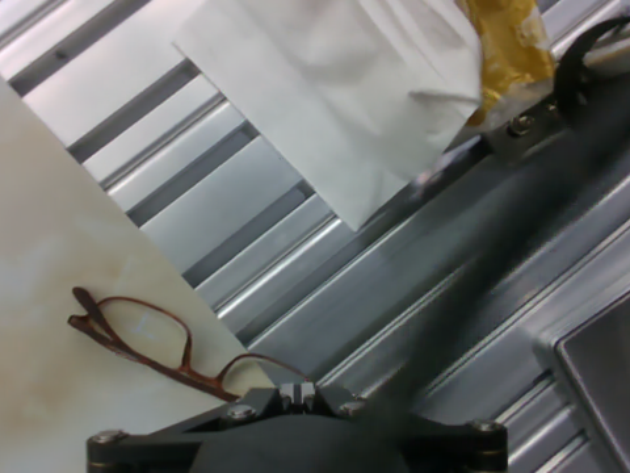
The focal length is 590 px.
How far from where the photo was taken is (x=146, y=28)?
0.903ft

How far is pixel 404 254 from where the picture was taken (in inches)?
11.84

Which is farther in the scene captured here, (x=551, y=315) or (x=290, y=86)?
(x=551, y=315)

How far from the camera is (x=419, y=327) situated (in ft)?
1.000

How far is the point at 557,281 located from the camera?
1.029 ft

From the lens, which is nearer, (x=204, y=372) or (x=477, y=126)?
(x=477, y=126)

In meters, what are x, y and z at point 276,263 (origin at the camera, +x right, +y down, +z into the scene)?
(-0.019, 0.013, 0.292)

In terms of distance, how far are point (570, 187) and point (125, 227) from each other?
0.740 ft

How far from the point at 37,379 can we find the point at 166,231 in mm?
91

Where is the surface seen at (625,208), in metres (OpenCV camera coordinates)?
(0.164, -0.015, 0.316)

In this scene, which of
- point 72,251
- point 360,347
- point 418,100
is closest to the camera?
point 418,100

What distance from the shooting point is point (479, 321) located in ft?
1.014

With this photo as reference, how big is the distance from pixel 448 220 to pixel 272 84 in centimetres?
11.1

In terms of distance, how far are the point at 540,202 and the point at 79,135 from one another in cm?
23.0

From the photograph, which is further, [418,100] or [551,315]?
[551,315]

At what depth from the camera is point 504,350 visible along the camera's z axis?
312mm

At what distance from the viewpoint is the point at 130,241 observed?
28.1 cm

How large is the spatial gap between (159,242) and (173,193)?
0.024 metres

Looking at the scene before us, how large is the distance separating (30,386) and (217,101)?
160 millimetres

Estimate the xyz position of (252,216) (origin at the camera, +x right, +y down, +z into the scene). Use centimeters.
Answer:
(-3.0, -1.0, 28.8)

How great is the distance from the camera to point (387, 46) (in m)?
0.243

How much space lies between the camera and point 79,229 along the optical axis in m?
0.277

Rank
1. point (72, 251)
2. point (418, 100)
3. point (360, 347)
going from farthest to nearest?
1. point (360, 347)
2. point (72, 251)
3. point (418, 100)
